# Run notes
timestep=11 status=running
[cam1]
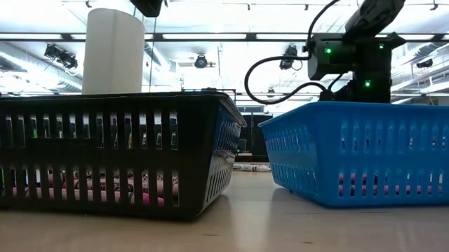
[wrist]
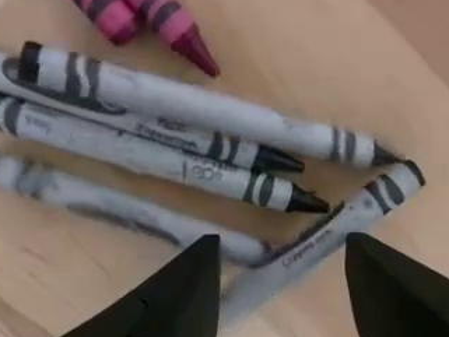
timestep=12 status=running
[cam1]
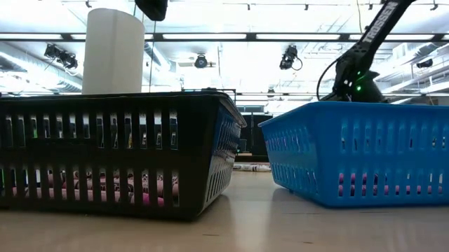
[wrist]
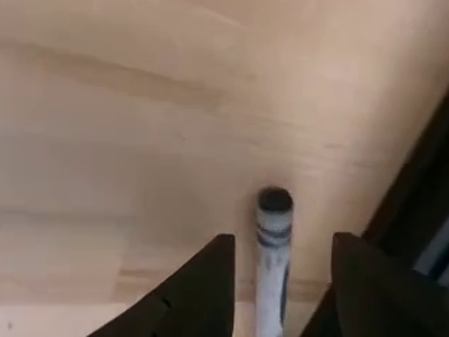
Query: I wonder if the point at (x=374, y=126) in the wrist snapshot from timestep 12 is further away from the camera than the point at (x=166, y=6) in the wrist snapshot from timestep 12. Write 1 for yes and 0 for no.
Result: 1
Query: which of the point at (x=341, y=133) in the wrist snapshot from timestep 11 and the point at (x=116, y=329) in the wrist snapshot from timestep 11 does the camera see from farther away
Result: The point at (x=341, y=133) in the wrist snapshot from timestep 11
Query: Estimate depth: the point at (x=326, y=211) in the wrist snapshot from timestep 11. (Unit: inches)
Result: Approximately 4.6 inches
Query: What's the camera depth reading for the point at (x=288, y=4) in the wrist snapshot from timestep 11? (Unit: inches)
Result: Approximately 4.2 inches
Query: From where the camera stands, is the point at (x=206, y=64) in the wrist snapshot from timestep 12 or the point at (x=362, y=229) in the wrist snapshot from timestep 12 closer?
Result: The point at (x=206, y=64) in the wrist snapshot from timestep 12
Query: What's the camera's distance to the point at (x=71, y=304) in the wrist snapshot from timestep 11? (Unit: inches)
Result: Approximately 4.8 inches
